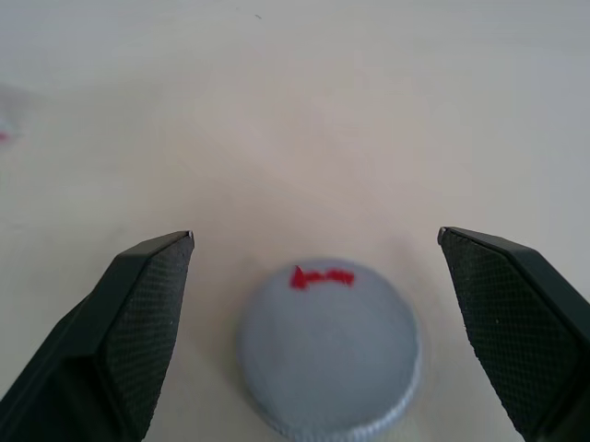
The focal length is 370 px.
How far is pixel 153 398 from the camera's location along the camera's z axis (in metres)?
0.072

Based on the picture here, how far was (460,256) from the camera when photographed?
0.296ft

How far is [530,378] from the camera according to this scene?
0.065 meters

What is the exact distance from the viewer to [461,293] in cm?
9.0

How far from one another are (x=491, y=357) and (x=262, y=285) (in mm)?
58

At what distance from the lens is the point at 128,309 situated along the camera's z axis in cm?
6.2

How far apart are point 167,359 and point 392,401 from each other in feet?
0.168

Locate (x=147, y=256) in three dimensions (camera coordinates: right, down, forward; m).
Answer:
(-0.029, 0.007, 0.074)

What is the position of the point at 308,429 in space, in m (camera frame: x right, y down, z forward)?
(0.004, 0.045, 0.078)

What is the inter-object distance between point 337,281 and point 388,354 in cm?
2.2

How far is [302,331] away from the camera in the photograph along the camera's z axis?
0.089 m

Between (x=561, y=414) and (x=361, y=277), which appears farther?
(x=361, y=277)

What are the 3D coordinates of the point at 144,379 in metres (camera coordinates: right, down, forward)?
(-0.027, 0.030, 0.068)

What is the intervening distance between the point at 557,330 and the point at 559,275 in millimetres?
14

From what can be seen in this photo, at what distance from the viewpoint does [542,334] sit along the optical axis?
0.202 feet

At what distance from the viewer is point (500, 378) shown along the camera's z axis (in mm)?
74

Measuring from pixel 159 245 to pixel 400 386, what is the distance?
0.064m

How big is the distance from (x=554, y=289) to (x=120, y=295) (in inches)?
3.01

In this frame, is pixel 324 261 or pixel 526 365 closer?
pixel 526 365

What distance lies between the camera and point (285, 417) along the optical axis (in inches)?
3.12
